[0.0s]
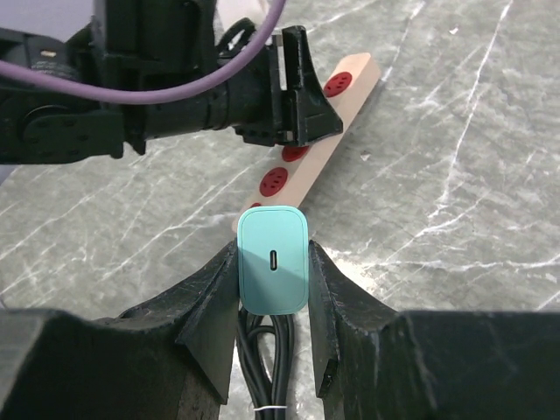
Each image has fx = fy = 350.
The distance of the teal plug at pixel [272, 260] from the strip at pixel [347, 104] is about 11.1 inches.
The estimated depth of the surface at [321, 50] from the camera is 18.2 inches.
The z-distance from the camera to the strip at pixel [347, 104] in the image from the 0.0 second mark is 14.7 inches.
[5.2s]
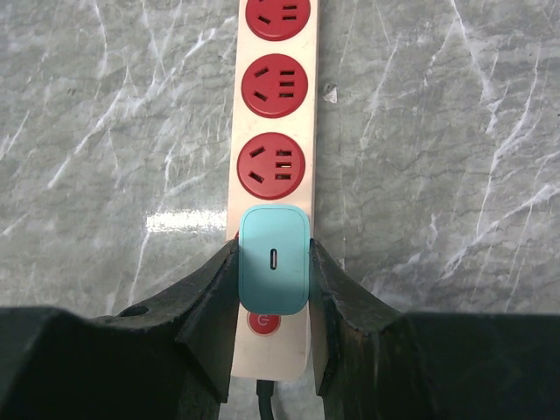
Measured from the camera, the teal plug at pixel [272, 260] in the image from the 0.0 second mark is 5.3 inches away.
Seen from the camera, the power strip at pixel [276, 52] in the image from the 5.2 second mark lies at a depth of 7.5 inches.
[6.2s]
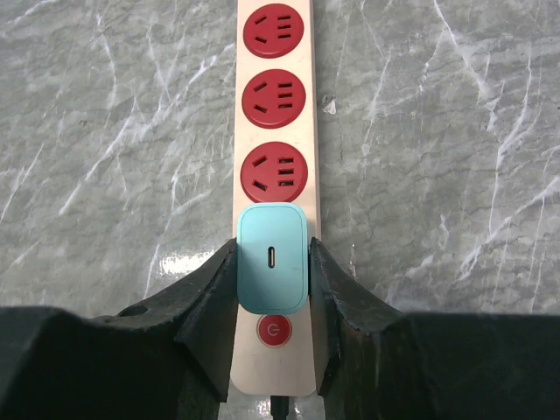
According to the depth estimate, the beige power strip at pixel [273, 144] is 7.3 inches from the camera.
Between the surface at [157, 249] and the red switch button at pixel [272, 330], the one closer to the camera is the red switch button at pixel [272, 330].
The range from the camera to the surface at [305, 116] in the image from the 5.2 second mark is 7.3 inches.
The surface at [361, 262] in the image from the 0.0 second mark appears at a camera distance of 13.4 inches.
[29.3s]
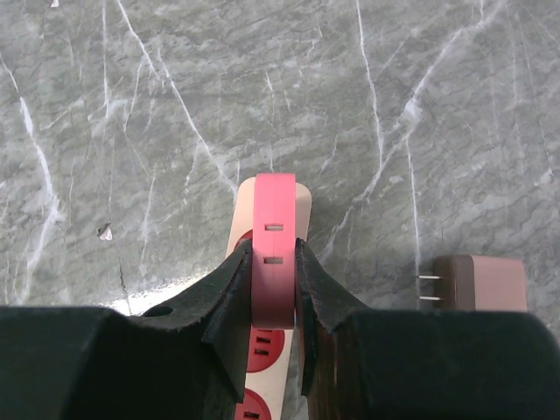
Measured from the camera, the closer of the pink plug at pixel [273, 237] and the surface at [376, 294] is the pink plug at pixel [273, 237].
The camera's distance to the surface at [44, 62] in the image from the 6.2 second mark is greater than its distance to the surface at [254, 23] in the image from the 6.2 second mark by 2.1 inches.
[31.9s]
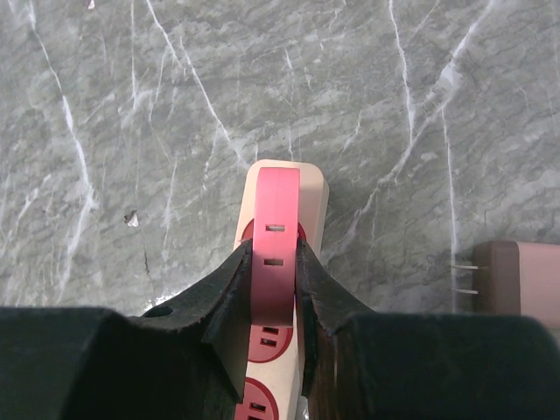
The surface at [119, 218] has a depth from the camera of 9.7 inches.
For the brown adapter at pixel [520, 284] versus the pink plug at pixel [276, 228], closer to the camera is the pink plug.
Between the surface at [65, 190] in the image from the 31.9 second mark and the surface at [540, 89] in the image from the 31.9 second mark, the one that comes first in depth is the surface at [540, 89] in the image from the 31.9 second mark.
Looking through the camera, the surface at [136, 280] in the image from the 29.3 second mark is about 8.9 inches away.
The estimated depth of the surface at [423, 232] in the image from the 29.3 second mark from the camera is 9.1 inches.
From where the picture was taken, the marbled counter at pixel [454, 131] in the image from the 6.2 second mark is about 8.0 inches away.
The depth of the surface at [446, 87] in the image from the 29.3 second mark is 10.0 inches.
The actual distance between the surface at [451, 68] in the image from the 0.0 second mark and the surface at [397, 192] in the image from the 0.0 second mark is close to 6.5 inches.
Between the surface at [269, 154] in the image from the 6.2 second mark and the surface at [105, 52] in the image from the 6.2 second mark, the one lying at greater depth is the surface at [105, 52] in the image from the 6.2 second mark.
